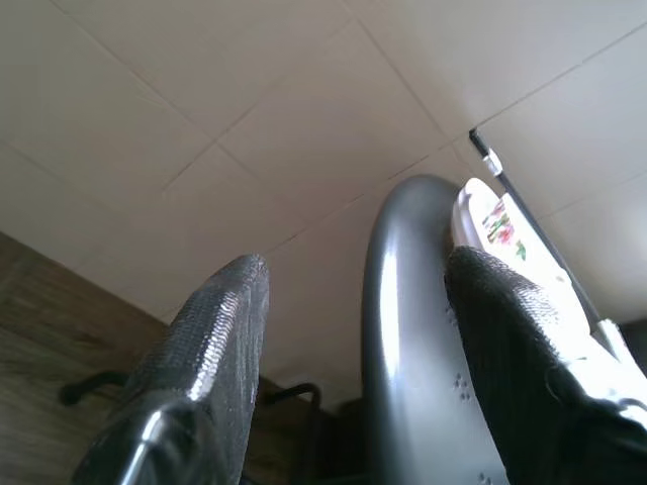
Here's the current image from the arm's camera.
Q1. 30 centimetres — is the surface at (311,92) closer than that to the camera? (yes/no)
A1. No

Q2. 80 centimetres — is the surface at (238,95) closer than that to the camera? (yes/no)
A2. Yes

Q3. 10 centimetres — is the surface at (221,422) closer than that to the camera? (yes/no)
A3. Yes

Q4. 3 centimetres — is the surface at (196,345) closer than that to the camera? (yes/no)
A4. No

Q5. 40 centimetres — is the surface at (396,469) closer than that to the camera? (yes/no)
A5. Yes

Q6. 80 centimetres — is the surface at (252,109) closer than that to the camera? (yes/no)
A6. Yes

